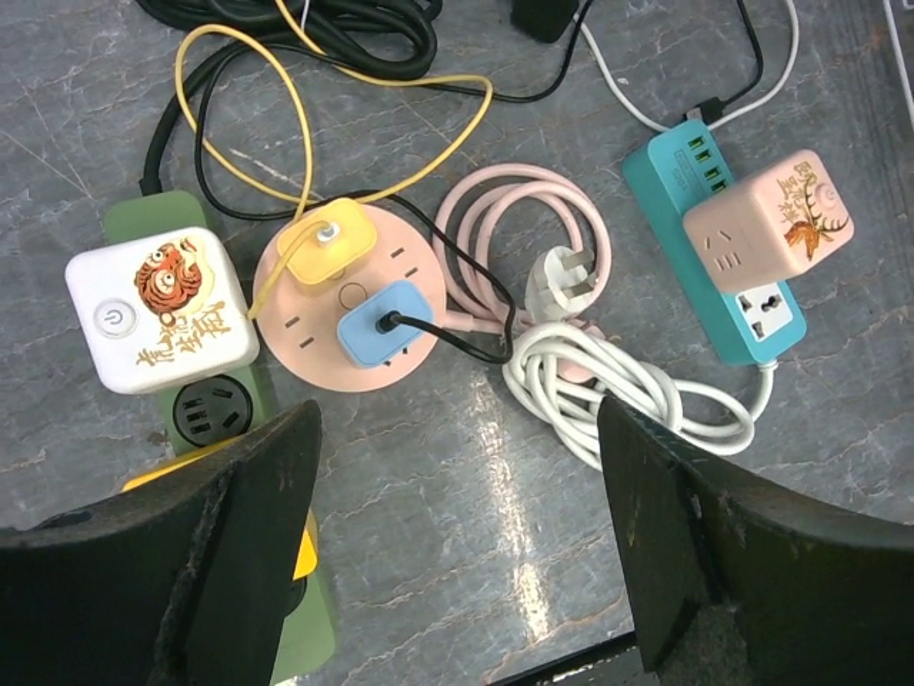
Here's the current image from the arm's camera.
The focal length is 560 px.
Prompt: If your eyes travel down the frame, which of the plug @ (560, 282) or the teal power strip is the final one they meet?
Response: The plug

Prompt: Would cropping away the left half of the photo leave the teal power strip in it?
Response: Yes

Prompt: Would you disagree or agree that, from the camera's view, the teal power strip is not on the gripper's right?
Response: Disagree

